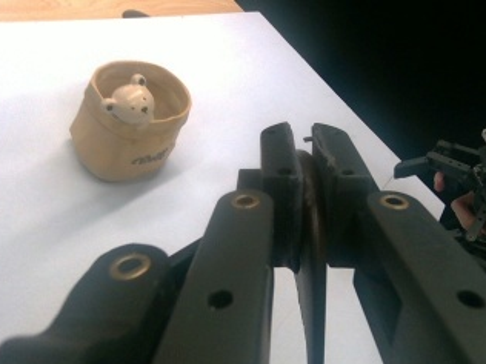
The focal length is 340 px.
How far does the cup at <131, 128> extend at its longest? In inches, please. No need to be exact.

about 4 inches

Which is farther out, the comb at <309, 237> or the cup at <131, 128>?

the cup

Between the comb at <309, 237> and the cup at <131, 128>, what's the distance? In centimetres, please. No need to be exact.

about 20 centimetres

